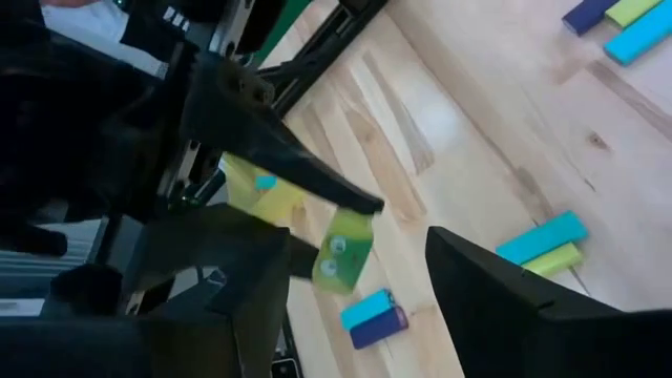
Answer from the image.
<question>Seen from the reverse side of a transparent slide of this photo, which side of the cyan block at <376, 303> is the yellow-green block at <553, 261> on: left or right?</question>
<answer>Left</answer>
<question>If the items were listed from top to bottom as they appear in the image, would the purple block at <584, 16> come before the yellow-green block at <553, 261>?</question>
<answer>Yes</answer>
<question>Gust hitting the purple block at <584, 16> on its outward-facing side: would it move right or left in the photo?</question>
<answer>Left</answer>
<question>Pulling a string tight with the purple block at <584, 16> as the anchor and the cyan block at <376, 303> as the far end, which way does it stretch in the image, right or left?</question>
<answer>Left</answer>
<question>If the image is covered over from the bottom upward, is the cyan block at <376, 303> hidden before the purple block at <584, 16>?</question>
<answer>Yes</answer>
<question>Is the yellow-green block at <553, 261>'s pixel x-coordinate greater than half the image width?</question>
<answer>Yes</answer>
